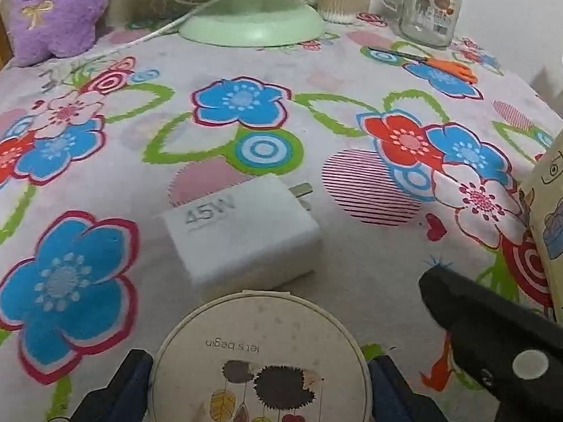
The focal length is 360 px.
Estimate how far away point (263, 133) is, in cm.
22.3
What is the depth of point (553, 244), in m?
0.147
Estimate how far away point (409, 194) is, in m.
0.191
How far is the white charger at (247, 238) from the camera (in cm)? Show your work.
Actual size ~ 5.5 cm
Opposite edges: (183, 264), (309, 214)
Size in the image = sqrt((309 - 183)**2 + (264 - 214)**2) = 136 px
Depth = focal length * actual size / size in the image = 360 * 5.5 / 136 = 14.6 cm
